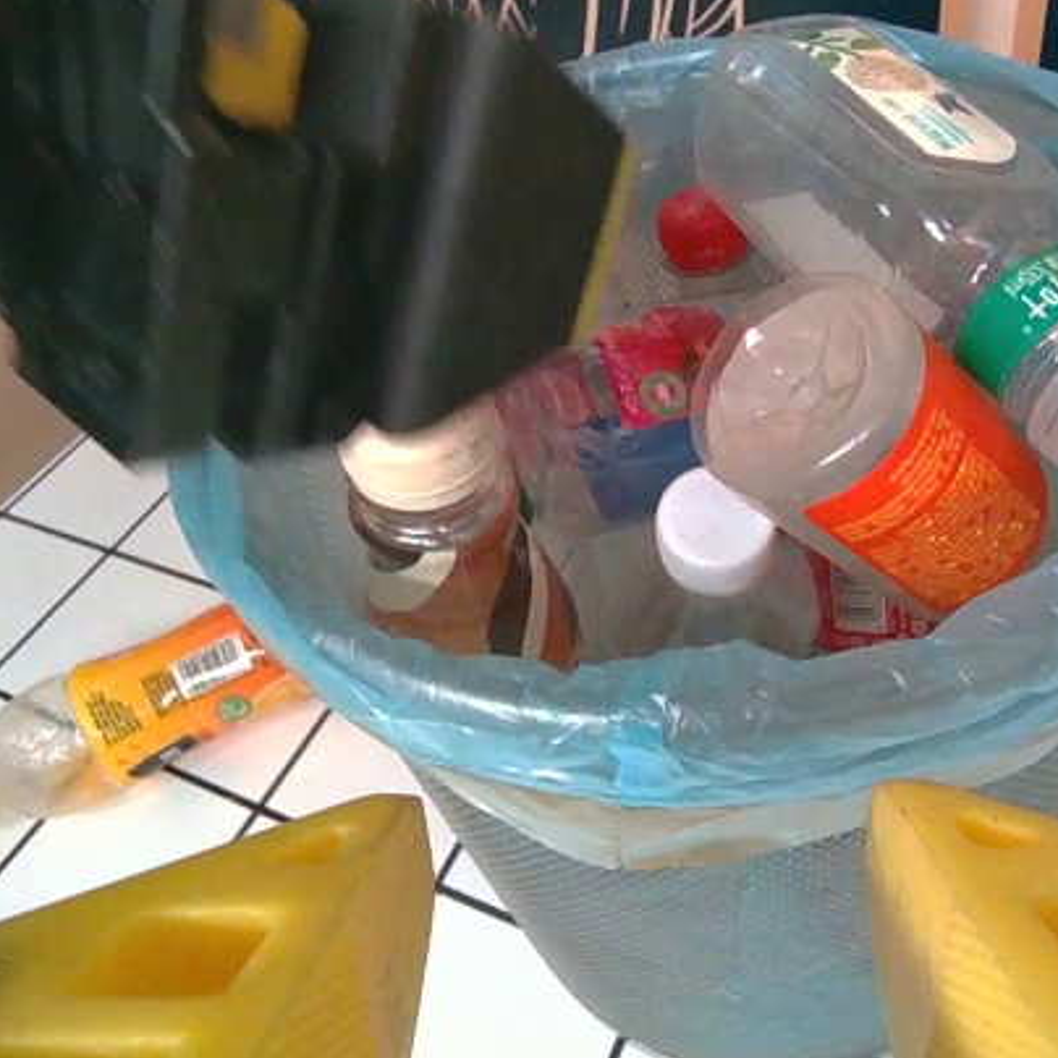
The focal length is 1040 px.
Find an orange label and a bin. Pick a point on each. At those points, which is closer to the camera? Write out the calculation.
Orange label: at (944, 517), depth ≈ 22.4 cm
Bin: at (658, 810), depth ≈ 16.9 cm
Depths: 16.9 < 22.4
Answer: bin
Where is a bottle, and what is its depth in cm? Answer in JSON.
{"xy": [844, 155], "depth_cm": 28.1}
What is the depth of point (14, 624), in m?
0.587
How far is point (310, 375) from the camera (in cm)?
13.8
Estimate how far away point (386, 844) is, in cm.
7.9
